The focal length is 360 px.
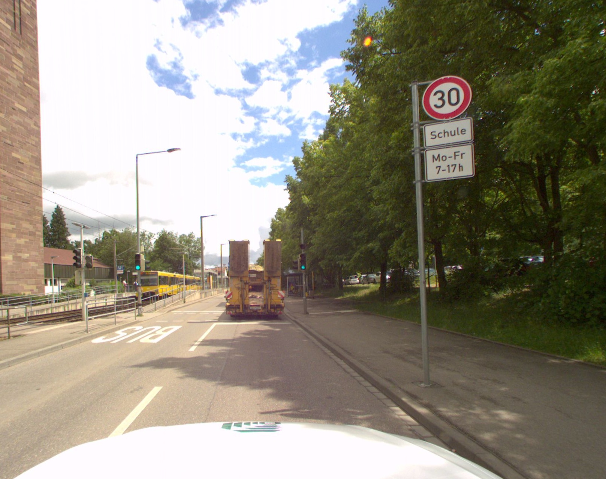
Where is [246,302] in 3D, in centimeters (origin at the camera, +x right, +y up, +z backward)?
(-244, -264, -1510)

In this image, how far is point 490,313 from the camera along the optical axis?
12.8 metres

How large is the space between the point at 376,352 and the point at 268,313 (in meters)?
8.07

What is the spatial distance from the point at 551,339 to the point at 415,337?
2634 mm

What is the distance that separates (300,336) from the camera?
1060 cm

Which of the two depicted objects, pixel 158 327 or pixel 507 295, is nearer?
pixel 158 327

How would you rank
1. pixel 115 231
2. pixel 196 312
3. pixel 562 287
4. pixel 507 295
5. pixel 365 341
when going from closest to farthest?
pixel 365 341 < pixel 562 287 < pixel 507 295 < pixel 196 312 < pixel 115 231

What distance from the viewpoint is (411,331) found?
10.3 meters

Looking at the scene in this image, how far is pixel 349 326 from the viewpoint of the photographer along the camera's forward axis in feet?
38.8

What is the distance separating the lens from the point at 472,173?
5.53 m

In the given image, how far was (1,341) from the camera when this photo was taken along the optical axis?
8.29 metres

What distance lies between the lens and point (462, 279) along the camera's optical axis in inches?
655

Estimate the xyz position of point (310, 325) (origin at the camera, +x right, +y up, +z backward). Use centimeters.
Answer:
(19, -292, -1246)

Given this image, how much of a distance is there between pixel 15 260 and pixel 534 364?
129 ft

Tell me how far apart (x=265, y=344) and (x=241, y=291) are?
640 centimetres

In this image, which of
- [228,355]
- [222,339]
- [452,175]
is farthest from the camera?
[222,339]

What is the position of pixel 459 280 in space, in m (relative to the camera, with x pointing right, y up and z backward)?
(6.54, -1.83, -16.74)

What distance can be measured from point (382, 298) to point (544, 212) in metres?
12.8

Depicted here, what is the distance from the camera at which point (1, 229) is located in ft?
97.5

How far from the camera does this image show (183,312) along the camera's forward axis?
62.1ft

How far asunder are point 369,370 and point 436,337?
3806mm

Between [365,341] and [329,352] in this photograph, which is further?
[365,341]

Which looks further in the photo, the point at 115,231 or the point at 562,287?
the point at 115,231
